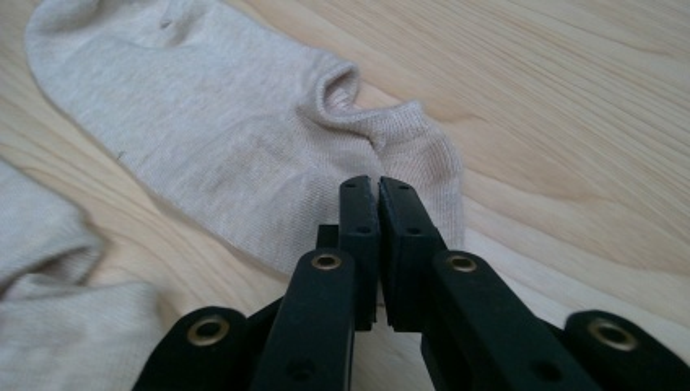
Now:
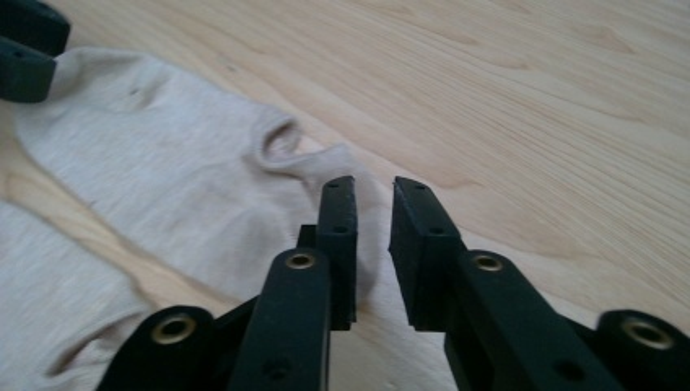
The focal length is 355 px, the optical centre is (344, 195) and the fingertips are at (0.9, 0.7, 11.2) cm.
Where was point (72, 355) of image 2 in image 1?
[5, 289]
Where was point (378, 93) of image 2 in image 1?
[371, 17]
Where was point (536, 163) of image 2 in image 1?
[547, 98]
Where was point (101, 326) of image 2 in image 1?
[39, 259]
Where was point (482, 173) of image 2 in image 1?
[485, 107]
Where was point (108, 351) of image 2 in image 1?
[47, 286]
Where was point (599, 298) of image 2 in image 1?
[609, 244]
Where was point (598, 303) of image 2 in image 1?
[607, 249]
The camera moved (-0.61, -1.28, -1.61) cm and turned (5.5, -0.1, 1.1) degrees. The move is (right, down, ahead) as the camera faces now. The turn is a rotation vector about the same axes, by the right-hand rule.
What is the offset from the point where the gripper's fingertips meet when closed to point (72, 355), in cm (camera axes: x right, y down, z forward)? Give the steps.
Same point in image 1: (5, 289)
Lens distortion: small
Corrected for the turn = (5, 289) rotated by (-5.5, 0.1, -1.1) degrees = (-2, 333)
Parallax in x = -2 - 72 = -74 px
Pixels from centre = -2 - 344 = -346 px
Depth = (focal length * move right - pixels from centre * move ahead) / parallax = (355 * (-0.61) - (-346) * (-1.61)) / (-74) = (-216.55 - 557.06) / (-74) = -773.61 / (-74) = 10.5 cm
Right of the camera = (x - centre x) * depth / focal length = (72 - 344) * 10.5 / 355 = -8.0 cm
Down from the camera = (y - centre y) * depth / focal length = (355 - 195) * 10.5 / 355 = 4.7 cm
Offset = (right, down, depth) - fingertips = (-8.0, 4.7, 10.5) - (0.9, 0.7, 11.2) = (-8.9, 4.0, -0.7) cm
Between the fingers? no
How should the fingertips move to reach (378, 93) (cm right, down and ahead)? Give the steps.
Same point in image 1: (371, 17)
Lens distortion: small
Corrected for the turn = (371, 17) rotated by (-5.5, 0.1, -1.1) degrees = (368, 57)
Parallax in y = 57 - 93 = -36 px
Pixels from centre = 57 - 195 = -138 px
Depth = (focal length * move down - pixels from centre * move ahead) / parallax = (355 * (-1.28) - (-138) * (-1.61)) / (-36) = (-454.4 - 222.18) / (-36) = -676.58 / (-36) = 18.8 cm
Right of the camera = (x - centre x) * depth / focal length = (378 - 344) * 18.8 / 355 = 1.8 cm
Down from the camera = (y - centre y) * depth / focal length = (93 - 195) * 18.8 / 355 = -5.4 cm
Offset = (right, down, depth) - fingertips = (1.8, -5.4, 18.8) - (0.9, 0.7, 11.2) = (0.9, -6.1, 7.6) cm
Between the fingers? no
